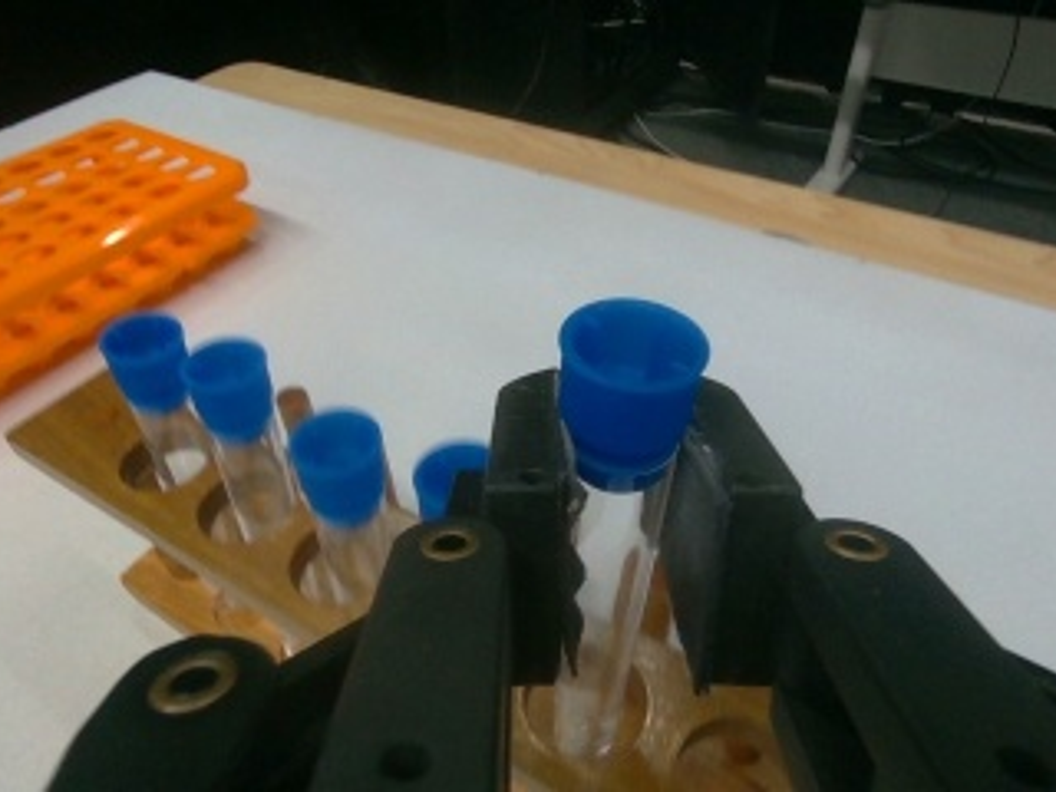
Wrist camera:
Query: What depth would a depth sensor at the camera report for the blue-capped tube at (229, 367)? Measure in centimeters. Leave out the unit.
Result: 14.7
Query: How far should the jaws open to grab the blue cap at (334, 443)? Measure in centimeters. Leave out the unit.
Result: 1.4
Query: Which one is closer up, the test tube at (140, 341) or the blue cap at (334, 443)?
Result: blue cap
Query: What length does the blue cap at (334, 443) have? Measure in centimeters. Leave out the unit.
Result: 2.1
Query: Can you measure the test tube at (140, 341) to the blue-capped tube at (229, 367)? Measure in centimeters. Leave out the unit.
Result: 2.5
